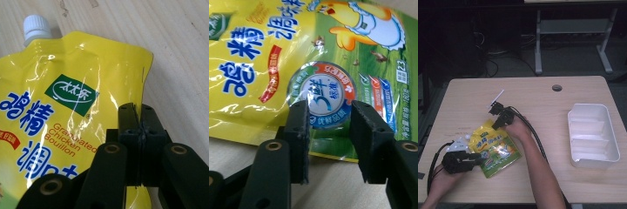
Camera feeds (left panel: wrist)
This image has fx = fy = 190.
sensor-to-spot at [112, 177] distance:
2 in
more remote of the spot at [40, 154] and the white screw cap located at [36, 26]:
the white screw cap located at [36, 26]
nearer to lens (the spot at [41, 154] / the spot at [3, 37]):
the spot at [41, 154]
dist the white screw cap located at [36, 26] to the spot at [112, 177]:
5 in
the spot at [128, 127] depth value:
3 in
range the spot at [49, 82] to the spot at [40, 154]:
2 in
straight-line distance the spot at [41, 154] to the spot at [3, 37]:
5 in
depth of the spot at [49, 82]:
5 in
